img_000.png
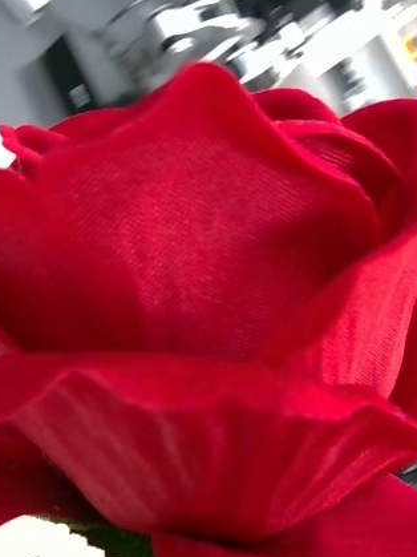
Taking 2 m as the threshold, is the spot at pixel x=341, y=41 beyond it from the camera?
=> yes
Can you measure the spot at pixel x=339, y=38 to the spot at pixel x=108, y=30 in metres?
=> roughly 1.32 m
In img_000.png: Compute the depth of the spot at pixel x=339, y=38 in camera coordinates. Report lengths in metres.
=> roughly 2.84 m
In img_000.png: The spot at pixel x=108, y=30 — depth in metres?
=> roughly 3.05 m
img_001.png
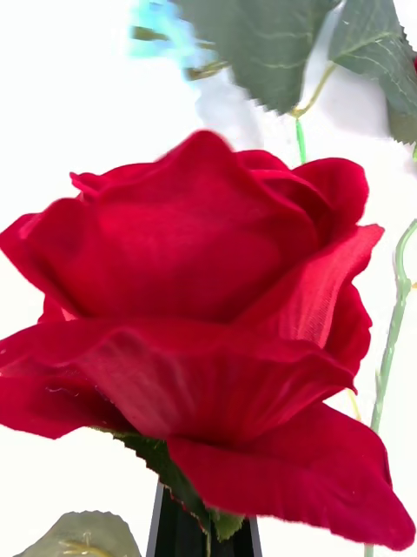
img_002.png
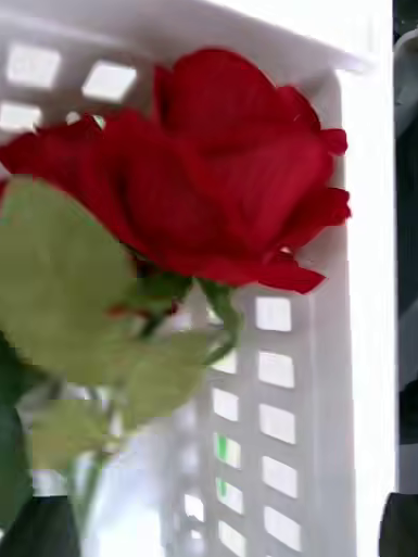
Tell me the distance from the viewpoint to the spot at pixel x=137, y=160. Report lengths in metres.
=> roughly 0.12 m
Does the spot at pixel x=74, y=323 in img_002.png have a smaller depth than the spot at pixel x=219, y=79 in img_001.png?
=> yes
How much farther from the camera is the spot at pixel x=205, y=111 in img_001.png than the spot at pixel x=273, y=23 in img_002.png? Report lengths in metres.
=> 0.04 m
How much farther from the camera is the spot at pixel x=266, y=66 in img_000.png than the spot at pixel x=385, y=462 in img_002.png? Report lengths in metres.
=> 1.96 m
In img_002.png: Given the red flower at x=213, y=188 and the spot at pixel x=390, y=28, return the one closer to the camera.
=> the red flower at x=213, y=188
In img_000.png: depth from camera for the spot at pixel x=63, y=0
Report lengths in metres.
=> roughly 2.74 m
